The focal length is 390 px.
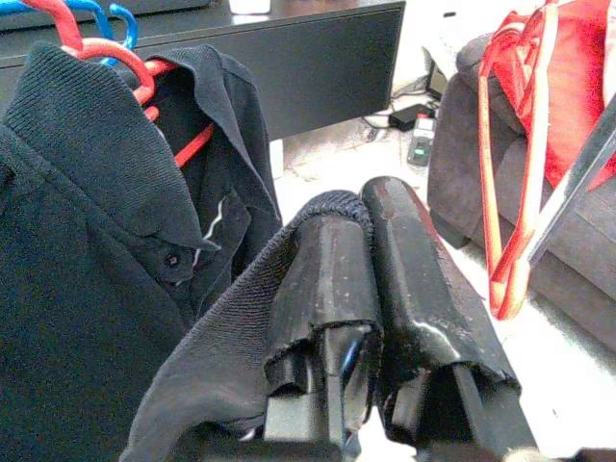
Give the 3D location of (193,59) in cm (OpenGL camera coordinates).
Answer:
(-7.2, 10.2, -24.2)

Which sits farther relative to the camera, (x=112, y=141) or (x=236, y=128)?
(x=236, y=128)

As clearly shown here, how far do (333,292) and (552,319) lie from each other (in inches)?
40.68

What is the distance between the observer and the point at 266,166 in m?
0.34

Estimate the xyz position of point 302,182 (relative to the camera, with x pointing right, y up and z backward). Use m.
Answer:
(-0.021, 0.129, -1.218)

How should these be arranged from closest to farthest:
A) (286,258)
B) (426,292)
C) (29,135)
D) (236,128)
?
(426,292) → (286,258) → (29,135) → (236,128)

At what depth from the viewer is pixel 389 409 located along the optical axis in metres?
0.06

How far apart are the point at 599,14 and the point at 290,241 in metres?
0.87

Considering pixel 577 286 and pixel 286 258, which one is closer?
pixel 286 258

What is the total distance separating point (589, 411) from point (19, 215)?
0.98 meters

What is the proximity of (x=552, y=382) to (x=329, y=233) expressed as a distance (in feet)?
3.11

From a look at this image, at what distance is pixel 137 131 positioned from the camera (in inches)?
6.93

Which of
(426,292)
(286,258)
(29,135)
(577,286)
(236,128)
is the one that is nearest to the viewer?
(426,292)

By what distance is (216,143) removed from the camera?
0.899ft

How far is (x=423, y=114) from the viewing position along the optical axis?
143.6 cm

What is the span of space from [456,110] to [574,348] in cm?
58.5

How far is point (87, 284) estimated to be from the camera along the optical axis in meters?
0.19

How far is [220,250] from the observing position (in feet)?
0.97

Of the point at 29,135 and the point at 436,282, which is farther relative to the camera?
the point at 29,135

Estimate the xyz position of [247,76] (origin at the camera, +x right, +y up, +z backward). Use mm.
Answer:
(-49, 116, -308)

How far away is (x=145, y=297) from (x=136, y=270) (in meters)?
0.02

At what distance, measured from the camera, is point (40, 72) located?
154mm

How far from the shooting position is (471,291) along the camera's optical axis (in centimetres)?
6.6
